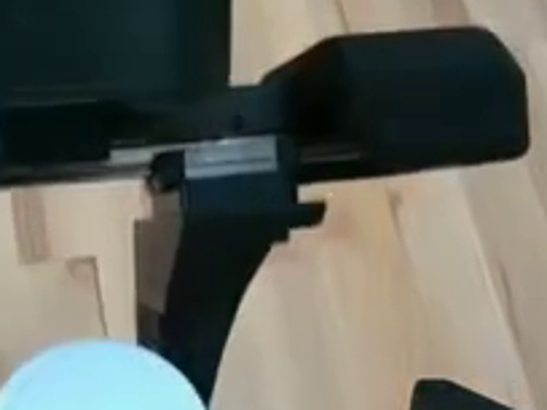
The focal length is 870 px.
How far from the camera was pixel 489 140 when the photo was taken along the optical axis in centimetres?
17.5

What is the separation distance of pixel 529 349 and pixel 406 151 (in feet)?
1.22

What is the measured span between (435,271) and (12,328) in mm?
242

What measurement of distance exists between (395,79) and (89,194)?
35.3cm

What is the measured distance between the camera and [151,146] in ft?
0.56

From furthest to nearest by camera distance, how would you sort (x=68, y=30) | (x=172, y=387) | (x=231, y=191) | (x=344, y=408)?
(x=344, y=408), (x=231, y=191), (x=172, y=387), (x=68, y=30)

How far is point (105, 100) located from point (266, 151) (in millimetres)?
72

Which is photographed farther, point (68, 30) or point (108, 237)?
point (108, 237)

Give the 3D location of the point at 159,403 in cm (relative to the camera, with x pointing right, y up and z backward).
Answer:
(-1.8, -3.1, -13.4)

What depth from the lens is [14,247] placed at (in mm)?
474

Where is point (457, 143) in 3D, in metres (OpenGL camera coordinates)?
(0.033, 0.011, -0.173)

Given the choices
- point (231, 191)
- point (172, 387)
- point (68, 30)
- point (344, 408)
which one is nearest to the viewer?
point (68, 30)

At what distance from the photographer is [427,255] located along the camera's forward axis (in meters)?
0.53

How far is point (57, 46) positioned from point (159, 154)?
7.2 centimetres

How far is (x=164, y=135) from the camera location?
169 mm

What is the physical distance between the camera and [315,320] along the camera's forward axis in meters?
0.49

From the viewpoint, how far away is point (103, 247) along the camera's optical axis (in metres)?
0.48

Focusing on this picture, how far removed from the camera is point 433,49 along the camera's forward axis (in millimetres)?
174

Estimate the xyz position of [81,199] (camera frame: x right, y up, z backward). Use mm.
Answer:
(-112, 3, -496)

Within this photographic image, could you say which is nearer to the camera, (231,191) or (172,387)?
(172,387)

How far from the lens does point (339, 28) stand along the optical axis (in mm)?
585
